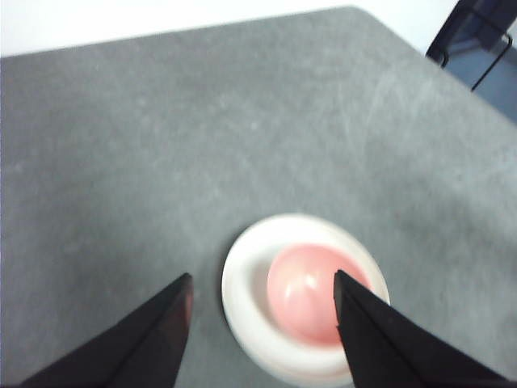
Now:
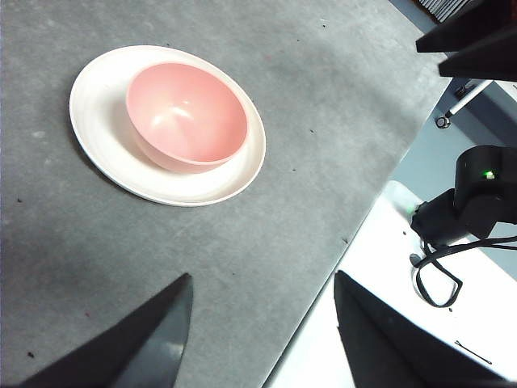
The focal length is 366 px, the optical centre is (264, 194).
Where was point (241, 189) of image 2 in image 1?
hidden
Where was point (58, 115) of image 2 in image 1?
[212, 277]
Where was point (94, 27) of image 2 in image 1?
[248, 194]
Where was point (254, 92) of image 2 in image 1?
[381, 253]
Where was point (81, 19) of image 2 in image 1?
[239, 188]
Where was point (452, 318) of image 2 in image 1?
out of view
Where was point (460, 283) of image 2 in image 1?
out of view
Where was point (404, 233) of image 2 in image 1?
out of view
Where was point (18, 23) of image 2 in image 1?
[194, 194]
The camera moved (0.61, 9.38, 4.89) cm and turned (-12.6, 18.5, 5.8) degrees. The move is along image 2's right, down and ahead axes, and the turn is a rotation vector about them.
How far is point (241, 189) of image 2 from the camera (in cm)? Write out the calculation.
In image 1: hidden, so can't triangulate
Estimated depth ≈ 39.0 cm
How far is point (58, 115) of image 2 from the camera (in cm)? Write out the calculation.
In image 1: (212, 277)
Lens distortion: small
With the camera's turn undone = (212, 277) rotated by (12.6, -18.5, -5.8) degrees = (90, 210)
Disparity in y = 210 - 115 = 95 px
Pixels from centre = 210 - 194 = 16 px
Depth = (focal length × move down - pixels from centre × move ahead) / disparity = (366 × 9.38 - 16 × 4.89) / 95 = (3433.08 - 78.24) / 95 = 3354.84 / 95 = 35.3 cm
